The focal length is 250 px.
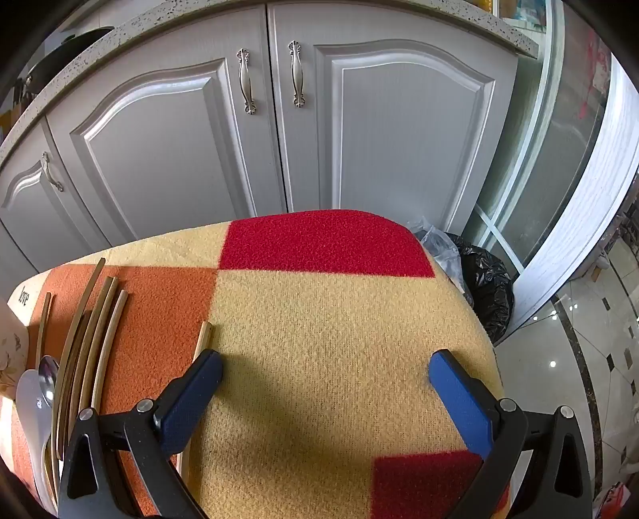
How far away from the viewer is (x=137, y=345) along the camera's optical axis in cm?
11.1

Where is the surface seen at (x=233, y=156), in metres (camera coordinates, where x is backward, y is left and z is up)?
(-0.344, 0.145, 0.207)

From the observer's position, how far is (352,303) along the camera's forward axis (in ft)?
0.413

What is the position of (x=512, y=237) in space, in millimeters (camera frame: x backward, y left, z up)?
(-481, -487, 117)

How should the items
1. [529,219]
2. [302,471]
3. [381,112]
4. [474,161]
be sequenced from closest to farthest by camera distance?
[302,471] < [381,112] < [474,161] < [529,219]

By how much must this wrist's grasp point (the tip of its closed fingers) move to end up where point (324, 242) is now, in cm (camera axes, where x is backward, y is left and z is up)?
(-2.2, -0.1, 6.2)

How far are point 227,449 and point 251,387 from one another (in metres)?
0.032

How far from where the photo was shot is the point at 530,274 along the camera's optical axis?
37.8 cm

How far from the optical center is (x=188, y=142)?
0.303m

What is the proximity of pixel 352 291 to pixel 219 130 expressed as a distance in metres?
0.343

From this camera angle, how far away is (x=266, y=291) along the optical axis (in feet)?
0.431

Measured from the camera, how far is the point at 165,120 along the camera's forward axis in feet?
0.851

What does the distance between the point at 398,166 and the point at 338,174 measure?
113 millimetres

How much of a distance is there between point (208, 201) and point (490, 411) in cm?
47.7

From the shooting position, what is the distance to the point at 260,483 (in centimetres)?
7.6

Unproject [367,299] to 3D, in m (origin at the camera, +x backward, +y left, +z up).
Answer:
(-0.127, -0.024, -0.008)

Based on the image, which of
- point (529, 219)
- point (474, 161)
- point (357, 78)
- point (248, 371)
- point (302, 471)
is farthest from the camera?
point (529, 219)

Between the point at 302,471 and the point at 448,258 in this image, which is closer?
the point at 302,471

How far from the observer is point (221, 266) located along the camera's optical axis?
14.3 centimetres

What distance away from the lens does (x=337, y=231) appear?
0.157 metres

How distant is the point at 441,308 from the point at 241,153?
0.370 metres

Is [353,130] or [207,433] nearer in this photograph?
[207,433]

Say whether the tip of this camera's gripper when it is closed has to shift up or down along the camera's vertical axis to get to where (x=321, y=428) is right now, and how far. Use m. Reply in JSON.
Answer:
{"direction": "down", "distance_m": 0.025}

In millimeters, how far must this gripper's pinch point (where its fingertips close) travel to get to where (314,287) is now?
35

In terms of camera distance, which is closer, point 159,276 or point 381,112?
point 159,276

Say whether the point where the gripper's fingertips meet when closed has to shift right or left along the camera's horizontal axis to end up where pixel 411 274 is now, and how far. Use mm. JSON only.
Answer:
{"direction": "right", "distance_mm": 51}

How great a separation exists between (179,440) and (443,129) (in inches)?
19.95
